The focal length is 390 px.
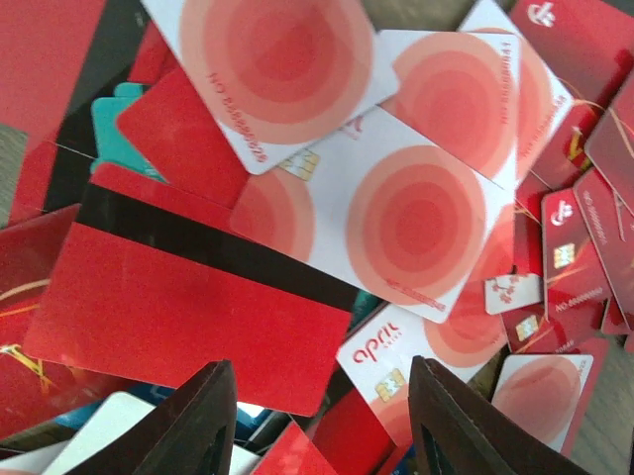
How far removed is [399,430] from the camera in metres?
0.15

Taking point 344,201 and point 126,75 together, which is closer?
point 126,75

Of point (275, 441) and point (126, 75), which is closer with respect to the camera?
point (126, 75)

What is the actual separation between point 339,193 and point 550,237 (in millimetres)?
92

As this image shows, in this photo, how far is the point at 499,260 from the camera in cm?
15.1

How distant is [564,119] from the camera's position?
0.482 ft

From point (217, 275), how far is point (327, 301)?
3.6 centimetres

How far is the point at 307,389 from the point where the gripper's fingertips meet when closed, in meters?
0.04

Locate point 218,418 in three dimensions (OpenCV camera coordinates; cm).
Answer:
(-2.1, 3.6, 7.9)

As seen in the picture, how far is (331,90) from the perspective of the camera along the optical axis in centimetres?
11.7

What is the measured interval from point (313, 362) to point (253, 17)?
10.5 cm

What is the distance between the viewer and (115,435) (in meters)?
0.11

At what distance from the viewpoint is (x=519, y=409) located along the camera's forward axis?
0.584 ft

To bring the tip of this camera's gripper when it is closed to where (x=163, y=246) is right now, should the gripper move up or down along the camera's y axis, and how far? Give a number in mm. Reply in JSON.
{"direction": "up", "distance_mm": 33}

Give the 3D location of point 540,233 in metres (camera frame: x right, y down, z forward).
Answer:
(0.088, -0.003, 0.155)

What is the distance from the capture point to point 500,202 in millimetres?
144

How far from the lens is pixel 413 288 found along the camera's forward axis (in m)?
0.14

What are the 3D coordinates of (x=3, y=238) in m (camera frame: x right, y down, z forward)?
(-0.082, -0.001, 0.099)

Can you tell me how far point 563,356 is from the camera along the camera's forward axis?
177 millimetres

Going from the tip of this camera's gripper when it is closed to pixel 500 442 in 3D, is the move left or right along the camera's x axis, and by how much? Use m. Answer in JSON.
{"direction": "right", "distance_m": 0.026}

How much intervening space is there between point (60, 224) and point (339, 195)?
0.08 m

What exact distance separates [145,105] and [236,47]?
0.097 feet

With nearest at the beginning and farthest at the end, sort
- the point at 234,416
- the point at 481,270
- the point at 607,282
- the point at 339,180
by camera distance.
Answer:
the point at 234,416 → the point at 339,180 → the point at 481,270 → the point at 607,282

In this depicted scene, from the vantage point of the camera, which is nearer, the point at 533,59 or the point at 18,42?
the point at 18,42

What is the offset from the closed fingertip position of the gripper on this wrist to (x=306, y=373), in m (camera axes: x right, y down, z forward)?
(-0.005, 0.009, 0.032)

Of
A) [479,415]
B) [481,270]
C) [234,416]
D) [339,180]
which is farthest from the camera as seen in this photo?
[481,270]

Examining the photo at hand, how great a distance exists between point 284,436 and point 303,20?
0.427 ft
